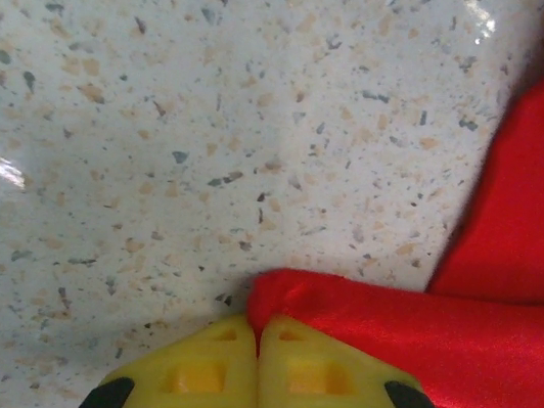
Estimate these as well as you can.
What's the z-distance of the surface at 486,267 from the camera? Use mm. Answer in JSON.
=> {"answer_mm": 105}
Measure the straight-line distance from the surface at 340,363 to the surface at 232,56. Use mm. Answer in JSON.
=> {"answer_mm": 58}
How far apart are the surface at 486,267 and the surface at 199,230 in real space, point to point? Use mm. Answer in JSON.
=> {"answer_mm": 74}
